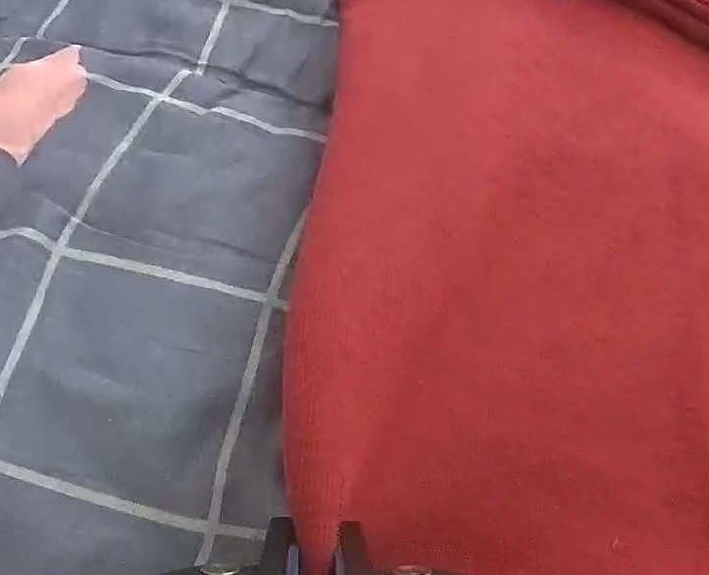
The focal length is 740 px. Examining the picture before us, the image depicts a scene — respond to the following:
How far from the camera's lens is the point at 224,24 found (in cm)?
26.5

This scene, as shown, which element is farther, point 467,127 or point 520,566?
point 467,127

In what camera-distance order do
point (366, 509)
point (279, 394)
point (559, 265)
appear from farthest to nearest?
1. point (559, 265)
2. point (279, 394)
3. point (366, 509)

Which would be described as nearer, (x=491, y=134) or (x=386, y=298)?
(x=386, y=298)

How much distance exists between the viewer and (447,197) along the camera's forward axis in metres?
0.236

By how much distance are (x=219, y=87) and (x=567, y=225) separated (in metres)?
0.129

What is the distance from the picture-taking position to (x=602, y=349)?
0.745 ft

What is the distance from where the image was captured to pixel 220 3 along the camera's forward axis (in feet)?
0.884

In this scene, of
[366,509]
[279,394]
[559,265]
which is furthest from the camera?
[559,265]

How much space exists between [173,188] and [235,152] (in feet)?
0.081

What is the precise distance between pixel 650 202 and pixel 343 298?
0.432 feet

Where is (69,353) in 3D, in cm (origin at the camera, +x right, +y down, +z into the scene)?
(-8.0, 1.8, 19.8)

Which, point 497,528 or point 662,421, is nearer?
point 497,528

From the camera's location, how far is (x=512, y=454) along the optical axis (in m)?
0.204

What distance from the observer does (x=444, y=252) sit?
22.6 centimetres

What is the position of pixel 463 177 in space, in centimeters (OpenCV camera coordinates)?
(3.6, -3.7, 24.2)

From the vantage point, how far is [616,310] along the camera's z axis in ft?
0.771

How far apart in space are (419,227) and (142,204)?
86 millimetres

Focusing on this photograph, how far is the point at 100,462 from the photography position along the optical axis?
7.28 inches

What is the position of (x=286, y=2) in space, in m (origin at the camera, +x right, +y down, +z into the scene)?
(-0.026, -0.113, 0.277)

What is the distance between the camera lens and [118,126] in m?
0.236

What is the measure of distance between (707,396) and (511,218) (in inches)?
3.52

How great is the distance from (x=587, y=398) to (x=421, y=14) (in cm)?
15.8
